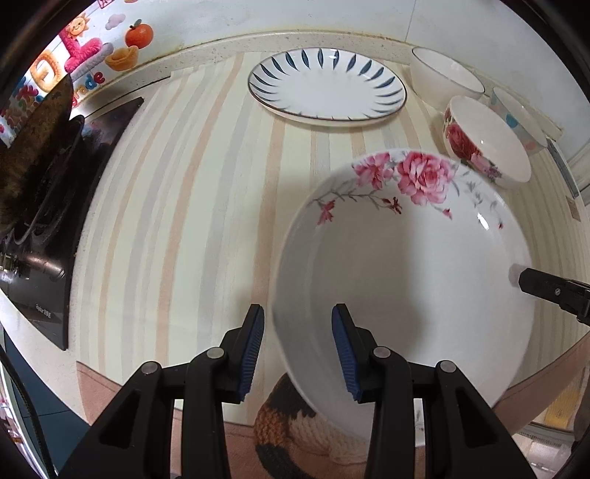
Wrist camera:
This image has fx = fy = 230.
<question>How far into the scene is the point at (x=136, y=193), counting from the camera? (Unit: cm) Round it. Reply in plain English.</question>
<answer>Along the camera's viewing axis, the point at (x=136, y=193) is 19 cm out.</answer>
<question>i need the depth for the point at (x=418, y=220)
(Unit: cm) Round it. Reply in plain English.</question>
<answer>The point at (x=418, y=220) sits 15 cm from the camera.</answer>
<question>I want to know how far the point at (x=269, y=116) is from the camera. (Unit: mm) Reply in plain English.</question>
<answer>The distance between the lens and the point at (x=269, y=116) is 211 mm.</answer>
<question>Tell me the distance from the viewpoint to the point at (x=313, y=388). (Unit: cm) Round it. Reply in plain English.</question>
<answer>Looking through the camera, the point at (x=313, y=388) is about 10 cm away.</answer>
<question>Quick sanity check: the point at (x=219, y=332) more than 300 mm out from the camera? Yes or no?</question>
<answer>no</answer>
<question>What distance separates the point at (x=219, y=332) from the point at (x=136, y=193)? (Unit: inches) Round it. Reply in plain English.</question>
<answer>The point at (x=219, y=332) and the point at (x=136, y=193) sit about 7 in from each other.</answer>
